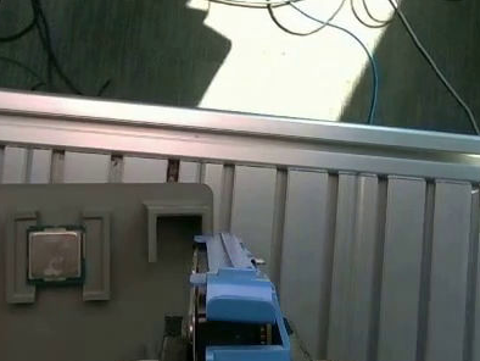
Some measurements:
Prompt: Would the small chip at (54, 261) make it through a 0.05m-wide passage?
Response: Yes.

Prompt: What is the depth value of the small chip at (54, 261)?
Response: Approximately 308mm.

